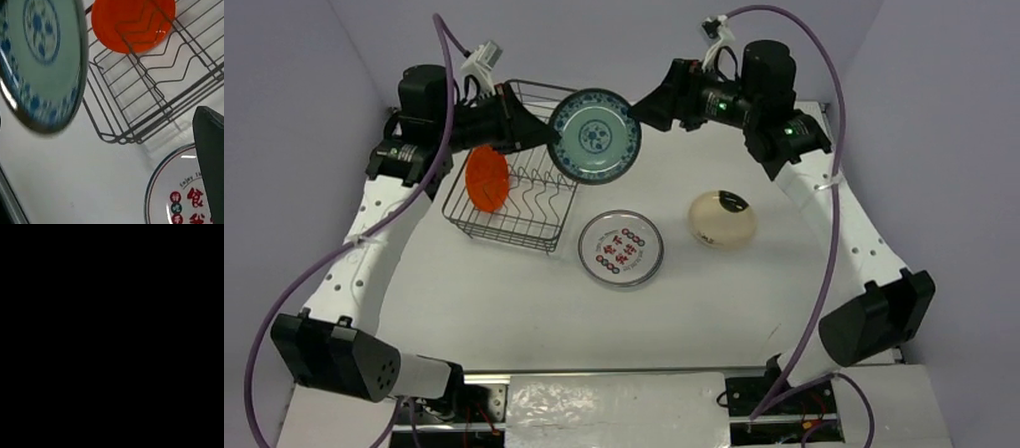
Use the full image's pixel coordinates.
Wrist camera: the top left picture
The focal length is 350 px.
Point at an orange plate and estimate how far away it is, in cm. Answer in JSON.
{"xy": [133, 13], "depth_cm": 61.6}
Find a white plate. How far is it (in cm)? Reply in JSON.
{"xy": [189, 213], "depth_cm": 47.5}
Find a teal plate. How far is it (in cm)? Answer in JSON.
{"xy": [34, 26], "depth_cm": 26.7}
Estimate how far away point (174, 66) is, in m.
0.603
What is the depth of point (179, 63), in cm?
60.1
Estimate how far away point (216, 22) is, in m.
0.595
